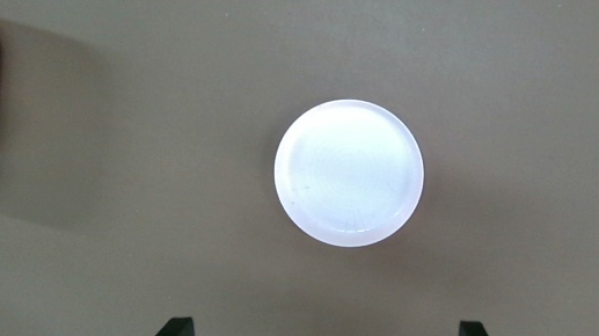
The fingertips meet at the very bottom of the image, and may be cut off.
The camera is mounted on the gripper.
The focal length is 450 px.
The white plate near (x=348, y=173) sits 40.4cm from the gripper's fingertips.
